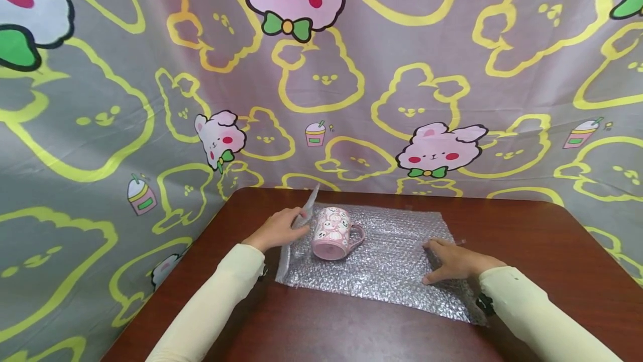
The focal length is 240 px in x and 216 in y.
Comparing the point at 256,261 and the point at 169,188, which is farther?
the point at 169,188

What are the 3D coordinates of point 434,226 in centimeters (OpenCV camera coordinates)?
(30.0, 13.4, 62.9)

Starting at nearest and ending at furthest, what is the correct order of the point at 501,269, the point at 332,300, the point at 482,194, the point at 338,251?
the point at 501,269, the point at 332,300, the point at 338,251, the point at 482,194

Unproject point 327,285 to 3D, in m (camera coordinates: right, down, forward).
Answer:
(0.012, 0.252, 0.516)

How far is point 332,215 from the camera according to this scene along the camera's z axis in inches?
22.85

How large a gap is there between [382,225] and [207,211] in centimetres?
49.6

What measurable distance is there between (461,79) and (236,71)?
1.614ft

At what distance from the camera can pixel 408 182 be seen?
70.2 cm

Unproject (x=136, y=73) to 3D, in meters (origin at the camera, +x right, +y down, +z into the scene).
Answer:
(-0.326, -0.210, 0.415)

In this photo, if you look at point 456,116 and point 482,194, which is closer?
point 456,116

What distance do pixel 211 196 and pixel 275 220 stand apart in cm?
29.3

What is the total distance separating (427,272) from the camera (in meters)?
0.522

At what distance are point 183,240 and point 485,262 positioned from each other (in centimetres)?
66.2

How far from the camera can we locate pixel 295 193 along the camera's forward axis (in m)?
0.909

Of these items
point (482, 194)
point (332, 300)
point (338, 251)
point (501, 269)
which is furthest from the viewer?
point (482, 194)

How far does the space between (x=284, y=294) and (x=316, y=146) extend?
0.413 metres

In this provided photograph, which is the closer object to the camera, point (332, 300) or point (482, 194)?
point (332, 300)

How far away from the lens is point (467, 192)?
692 millimetres

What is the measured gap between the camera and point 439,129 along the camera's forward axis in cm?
54.9

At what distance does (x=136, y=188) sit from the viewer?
40.7cm

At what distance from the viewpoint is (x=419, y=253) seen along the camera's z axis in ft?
1.857

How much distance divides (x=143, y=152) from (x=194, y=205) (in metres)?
0.209

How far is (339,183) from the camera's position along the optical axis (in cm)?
76.5
